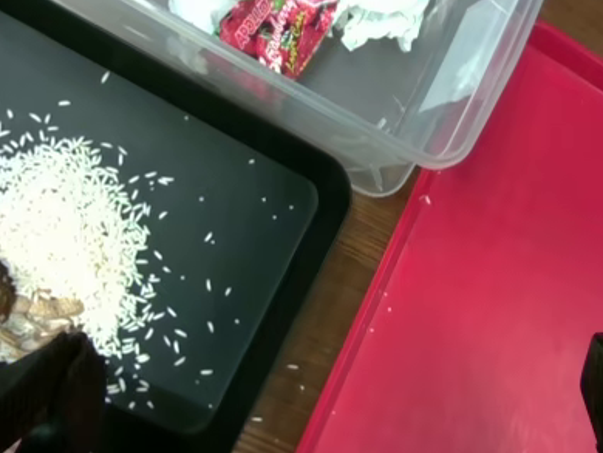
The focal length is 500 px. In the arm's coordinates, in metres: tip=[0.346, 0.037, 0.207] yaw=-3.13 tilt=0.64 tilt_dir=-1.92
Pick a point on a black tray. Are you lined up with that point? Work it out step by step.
Black tray: at (237, 243)
Where the gripper would land if it went straight down: (250, 283)
Offset right in the picture ≈ -0.009 m
Offset up in the picture ≈ 0.023 m
Picture right, in the arm's axes = (cos(yaw), sin(yaw)) = (cos(-3.13), sin(-3.13)) = (-1.000, -0.012)
Picture up, in the arm's axes = (-sin(yaw), cos(yaw)) = (0.012, -1.000)
Move = offset right × picture right + offset up × picture up = -0.009 × (-1.000, -0.012) + 0.023 × (0.012, -1.000) = (0.009, -0.023) m
Target = tip + move = (0.346, 0.037) + (0.009, -0.023) = (0.355, 0.014) m
Length of the move = √(0.009² + (-0.023)²) = 0.025 m
Lined up (within 0.02 m)? 0.025 ≥ 0.02, so no
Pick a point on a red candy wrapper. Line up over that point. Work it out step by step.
Red candy wrapper: at (299, 2)
Where the gripper would land if it went straight down: (250, 283)
Offset right in the picture ≈ 0.021 m
Offset up in the picture ≈ 0.168 m
Picture right, in the arm's axes = (cos(yaw), sin(yaw)) = (cos(-3.13), sin(-3.13)) = (-1.000, -0.012)
Picture up, in the arm's axes = (-sin(yaw), cos(yaw)) = (0.012, -1.000)
Move = offset right × picture right + offset up × picture up = 0.021 × (-1.000, -0.012) + 0.168 × (0.012, -1.000) = (-0.019, -0.168) m
Target = tip + move = (0.346, 0.037) + (-0.019, -0.168) = (0.327, -0.131) m
Length of the move = √((-0.019)² + (-0.168)²) = 0.169 m
Already lined up (within 0.02 m)? 0.169 ≥ 0.02, so no
